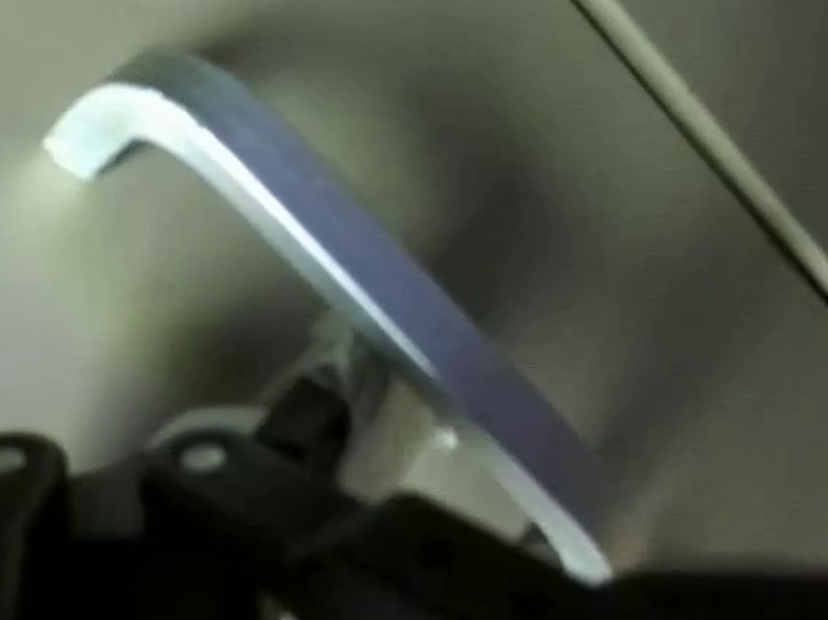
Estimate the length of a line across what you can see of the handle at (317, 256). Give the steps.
Physical size ≈ 8.0 cm
Edge pixels: (100, 84), (599, 479)
Size in the image = √((599 - 100)² + (479 - 84)²) = 636 px
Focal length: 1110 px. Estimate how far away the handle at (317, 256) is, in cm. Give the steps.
Depth = focal length × physical size / size in the image = 1110 × 8.0 / 636 = 14.0 cm
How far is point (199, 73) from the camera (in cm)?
13.2
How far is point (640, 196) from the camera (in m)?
0.211
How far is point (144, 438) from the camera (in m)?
0.144
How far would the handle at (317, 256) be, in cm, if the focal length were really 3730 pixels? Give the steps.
Depth = focal length × physical size / size in the image = 3730 × 8.0 / 636 = 46.9 cm
